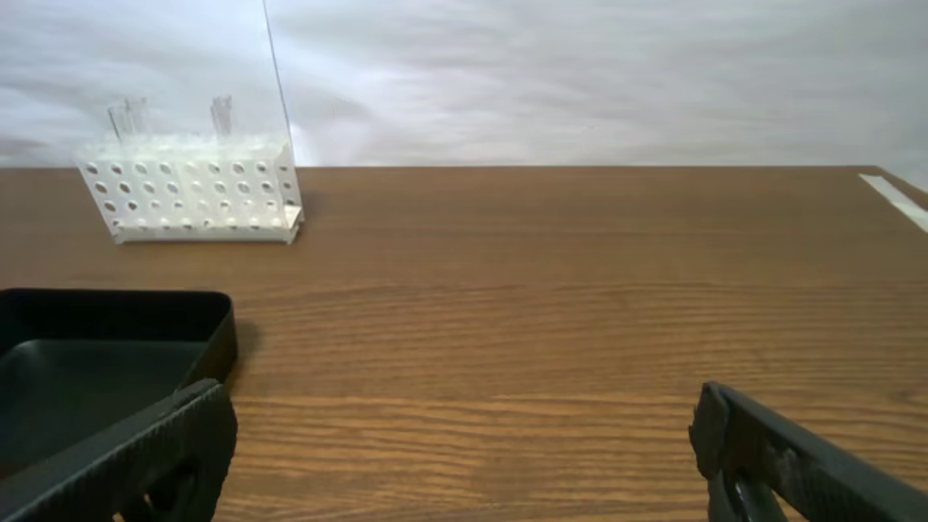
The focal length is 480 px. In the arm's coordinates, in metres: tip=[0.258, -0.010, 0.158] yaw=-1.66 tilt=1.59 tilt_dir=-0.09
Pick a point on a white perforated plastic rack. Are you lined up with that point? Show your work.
White perforated plastic rack: at (181, 187)
Spot straight below the gripper: below the image
Offset right in the image: about -0.281 m
Offset up in the image: about 0.320 m
Image right, in the arm's axes = (cos(yaw), sin(yaw)) = (cos(-1.66), sin(-1.66)) = (-0.089, -0.996)
Image up, in the arm's axes = (-sin(yaw), cos(yaw)) = (0.996, -0.089)
Move = offset right * image right + offset up * image up = -0.281 * (-0.089, -0.996) + 0.320 * (0.996, -0.089) = (0.344, 0.251) m
Target = tip + move = (0.258, -0.010) + (0.344, 0.251) = (0.602, 0.241) m
Length of the move = sqrt(0.344^2 + 0.251^2) = 0.426 m
Lined up (within 0.02 m)? 0.426 >= 0.02, so no
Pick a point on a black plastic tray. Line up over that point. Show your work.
Black plastic tray: at (105, 348)
Spot straight below the gripper: below the image
Offset right in the image: about -0.273 m
Offset up in the image: about 0.170 m
Image right, in the arm's axes = (cos(yaw), sin(yaw)) = (cos(-1.66), sin(-1.66)) = (-0.089, -0.996)
Image up, in the arm's axes = (-sin(yaw), cos(yaw)) = (0.996, -0.089)
Move = offset right * image right + offset up * image up = -0.273 * (-0.089, -0.996) + 0.170 * (0.996, -0.089) = (0.194, 0.257) m
Target = tip + move = (0.258, -0.010) + (0.194, 0.257) = (0.452, 0.247) m
Length of the move = sqrt(0.194^2 + 0.257^2) = 0.322 m
Lined up to begin with (within 0.02 m)? 0.322 >= 0.02, so no
